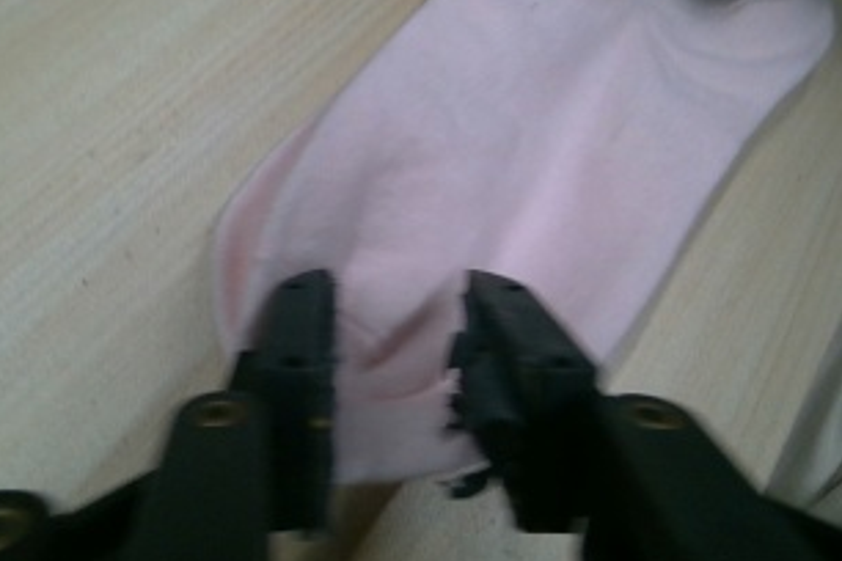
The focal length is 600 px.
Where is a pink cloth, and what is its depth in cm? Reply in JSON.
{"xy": [518, 152], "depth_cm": 12.6}
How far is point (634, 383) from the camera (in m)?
0.122
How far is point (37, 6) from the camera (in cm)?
13.5
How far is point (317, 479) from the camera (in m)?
0.072
